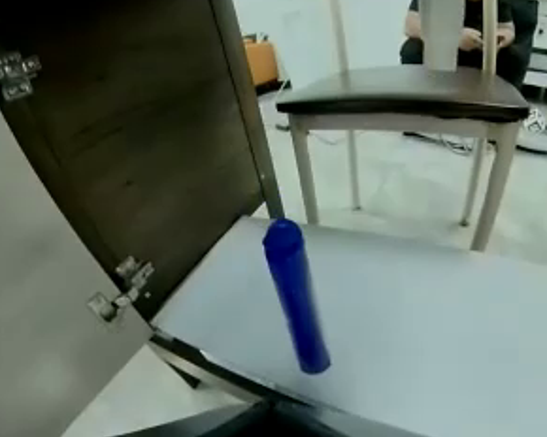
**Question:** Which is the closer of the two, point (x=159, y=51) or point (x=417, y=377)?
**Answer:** point (x=417, y=377)

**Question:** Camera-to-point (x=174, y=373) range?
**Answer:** 51.6 cm

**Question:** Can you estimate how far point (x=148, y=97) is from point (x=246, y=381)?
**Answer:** 38.8 cm

